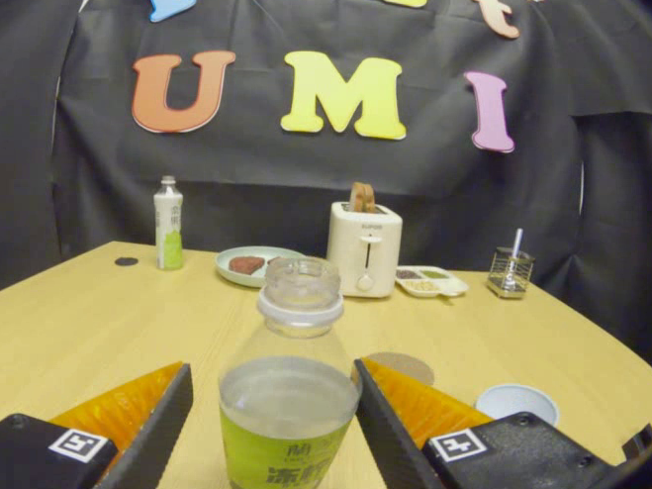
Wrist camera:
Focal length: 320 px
How far from the bottle at pixel 288,401 is the bench at pixel 49,334?
A. 87 mm
B. 817 mm
C. 184 mm
D. 387 mm
=> D. 387 mm
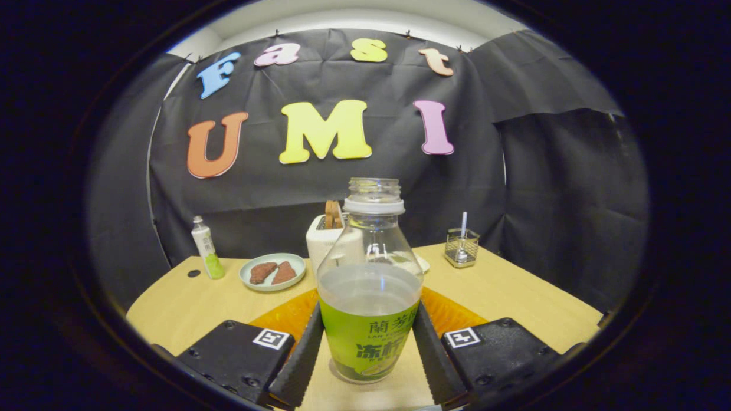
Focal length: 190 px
How far from the wooden table at pixel 518,296 is the straw at pixel 464,223?
A. 941 mm
B. 449 mm
C. 310 mm
D. 650 mm
=> C. 310 mm
